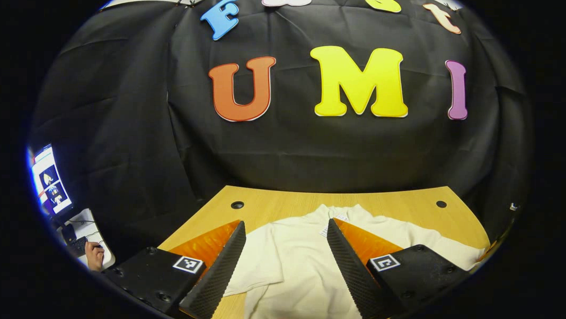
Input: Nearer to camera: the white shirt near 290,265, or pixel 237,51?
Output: the white shirt near 290,265
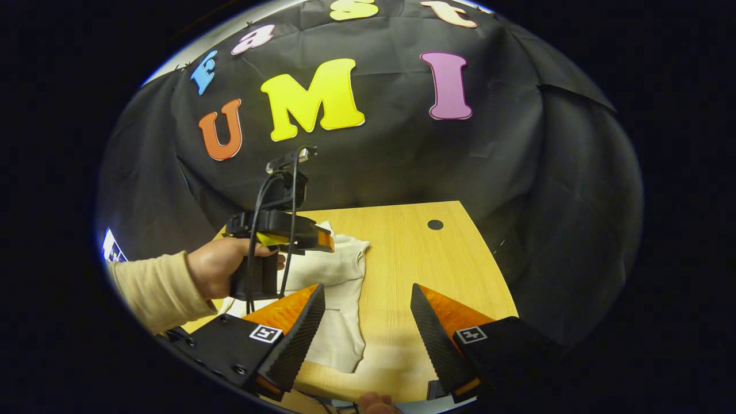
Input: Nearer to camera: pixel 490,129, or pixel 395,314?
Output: pixel 395,314
